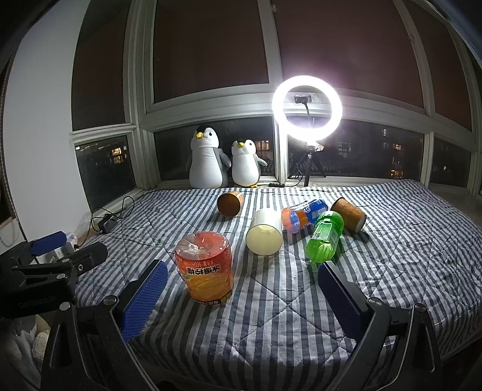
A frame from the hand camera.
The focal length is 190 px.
Hit the green bottle seen at (x=320, y=249) sideways toward the farthest side edge of the frame. Which way is that, right or left?

left

A tight bounding box around the brown cup seen at (x=230, y=202) must grow to also include the green bottle seen at (x=320, y=249). Which side edge has to be pushed outward, the right or left one?

right

Suppose a depth sensor's output is colored so far things are bright and near things are dark. Which of the green bottle seen at (x=320, y=249) or the brown cup seen at (x=230, y=202) shows up brighter?

the brown cup

If the white cup seen at (x=263, y=236) and the brown cup seen at (x=230, y=202) swapped places, would the white cup seen at (x=263, y=236) end up farther from the camera than it is now?

yes

